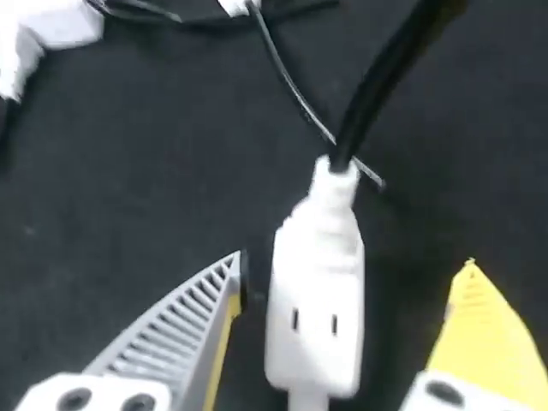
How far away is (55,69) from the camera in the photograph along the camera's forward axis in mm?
216

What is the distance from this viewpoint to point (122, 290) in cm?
15.3

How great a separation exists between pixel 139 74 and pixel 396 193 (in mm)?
145

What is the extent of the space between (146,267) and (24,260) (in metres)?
0.053

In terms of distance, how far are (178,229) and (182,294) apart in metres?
0.064

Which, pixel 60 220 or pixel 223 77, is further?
pixel 223 77

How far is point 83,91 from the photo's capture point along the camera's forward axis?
0.678 feet

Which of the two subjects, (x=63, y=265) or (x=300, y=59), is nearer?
(x=63, y=265)

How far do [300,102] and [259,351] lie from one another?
0.113 m

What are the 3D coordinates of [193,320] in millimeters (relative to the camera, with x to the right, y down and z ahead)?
(-17, 29, 95)

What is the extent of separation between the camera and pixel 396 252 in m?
0.152

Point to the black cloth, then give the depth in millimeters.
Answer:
(128,171), 180 millimeters

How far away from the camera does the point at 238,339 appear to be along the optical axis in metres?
0.141

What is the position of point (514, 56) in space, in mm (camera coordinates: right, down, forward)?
(124, -71, 193)

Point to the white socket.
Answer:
[316, 300]

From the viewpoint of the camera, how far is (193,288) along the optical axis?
0.349 feet

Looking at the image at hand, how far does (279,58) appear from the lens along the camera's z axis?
20.1 cm

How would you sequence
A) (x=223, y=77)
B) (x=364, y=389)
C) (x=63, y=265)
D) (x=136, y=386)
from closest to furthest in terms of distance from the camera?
(x=136, y=386)
(x=364, y=389)
(x=63, y=265)
(x=223, y=77)

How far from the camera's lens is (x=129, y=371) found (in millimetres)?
79
